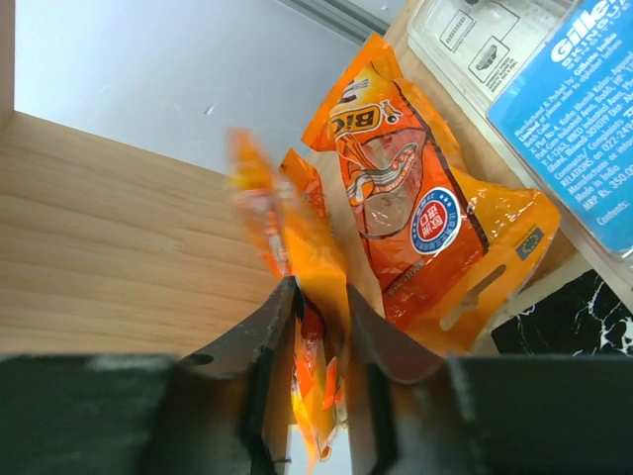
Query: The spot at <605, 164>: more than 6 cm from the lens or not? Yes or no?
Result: yes
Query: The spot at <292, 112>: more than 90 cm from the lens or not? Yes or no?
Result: no
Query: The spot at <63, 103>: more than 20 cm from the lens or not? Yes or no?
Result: yes
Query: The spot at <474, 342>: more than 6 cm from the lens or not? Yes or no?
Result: yes
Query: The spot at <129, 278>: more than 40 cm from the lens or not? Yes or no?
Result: no
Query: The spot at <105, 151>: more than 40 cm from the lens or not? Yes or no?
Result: no
